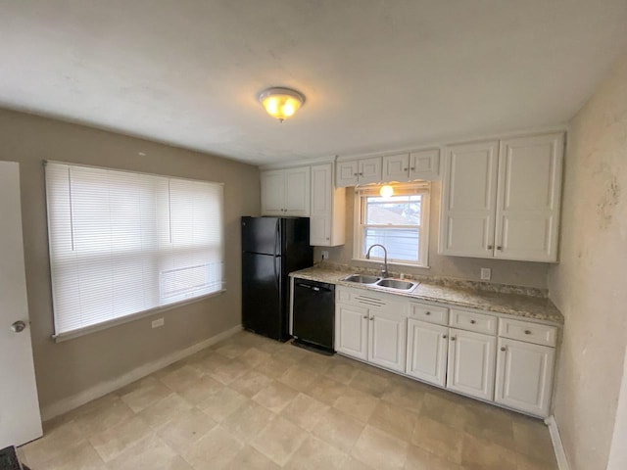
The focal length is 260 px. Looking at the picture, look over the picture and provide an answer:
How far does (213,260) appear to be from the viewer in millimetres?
3363

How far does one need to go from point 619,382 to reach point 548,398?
122 centimetres

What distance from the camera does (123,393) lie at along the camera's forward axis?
7.99 ft

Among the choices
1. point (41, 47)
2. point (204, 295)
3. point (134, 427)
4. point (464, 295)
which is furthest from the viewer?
point (204, 295)

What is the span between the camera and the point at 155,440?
75.9 inches

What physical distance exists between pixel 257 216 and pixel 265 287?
3.35ft

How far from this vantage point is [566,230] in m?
2.02

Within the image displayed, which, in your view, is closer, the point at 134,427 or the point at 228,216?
the point at 134,427

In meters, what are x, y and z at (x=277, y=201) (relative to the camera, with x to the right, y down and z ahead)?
(-0.52, -0.49, 3.79)

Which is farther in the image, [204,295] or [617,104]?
[204,295]

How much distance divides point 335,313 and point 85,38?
9.60 ft

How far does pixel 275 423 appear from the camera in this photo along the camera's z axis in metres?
2.10

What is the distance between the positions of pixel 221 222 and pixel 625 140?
3.48 metres

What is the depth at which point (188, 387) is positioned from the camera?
253 centimetres

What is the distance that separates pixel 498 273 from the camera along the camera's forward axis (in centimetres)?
264

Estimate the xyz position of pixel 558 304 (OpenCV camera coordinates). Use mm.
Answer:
(2004, 564, 2127)

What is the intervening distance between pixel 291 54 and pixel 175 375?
306 centimetres

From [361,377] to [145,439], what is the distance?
1910mm

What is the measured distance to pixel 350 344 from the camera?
3.00 meters

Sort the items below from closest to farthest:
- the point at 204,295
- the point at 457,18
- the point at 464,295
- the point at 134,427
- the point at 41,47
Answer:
the point at 457,18 → the point at 41,47 → the point at 134,427 → the point at 464,295 → the point at 204,295

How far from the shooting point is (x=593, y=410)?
137 centimetres

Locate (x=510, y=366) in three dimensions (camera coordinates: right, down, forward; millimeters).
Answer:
(1637, 1093, 2160)
